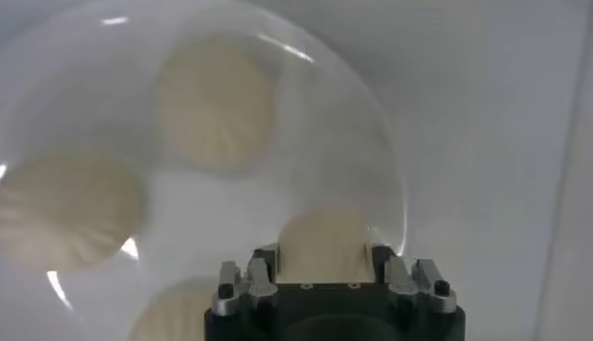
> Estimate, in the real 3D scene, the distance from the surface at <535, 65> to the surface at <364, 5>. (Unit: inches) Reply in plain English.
Best guess: 7.0 inches.
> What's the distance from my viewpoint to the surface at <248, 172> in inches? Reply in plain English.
About 9.9 inches from the camera.
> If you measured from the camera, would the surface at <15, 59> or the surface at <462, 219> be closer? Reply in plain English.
That's the surface at <15, 59>.
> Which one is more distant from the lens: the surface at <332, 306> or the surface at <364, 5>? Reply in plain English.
I'd go with the surface at <364, 5>.
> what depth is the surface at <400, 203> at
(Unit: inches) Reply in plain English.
About 10.6 inches from the camera.
